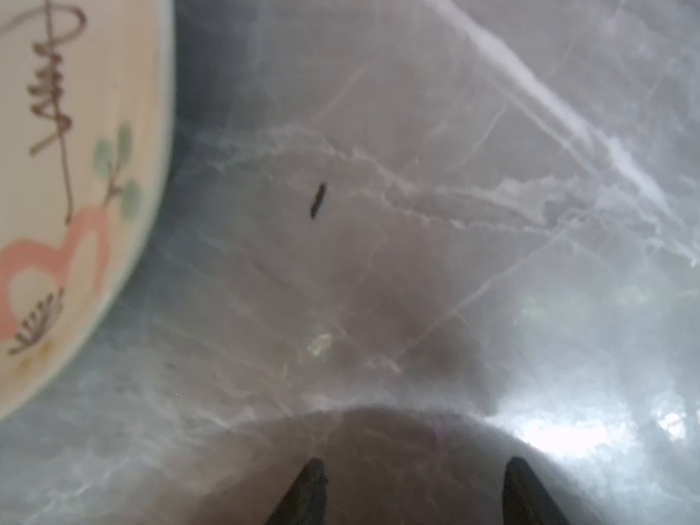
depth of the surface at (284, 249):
0.104 m
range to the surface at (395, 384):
0.107 m
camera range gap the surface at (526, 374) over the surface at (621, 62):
0.021 m
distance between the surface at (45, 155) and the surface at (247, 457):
0.086 m
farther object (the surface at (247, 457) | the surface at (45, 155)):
the surface at (247, 457)
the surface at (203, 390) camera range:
0.118 m
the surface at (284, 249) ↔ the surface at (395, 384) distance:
0.045 m
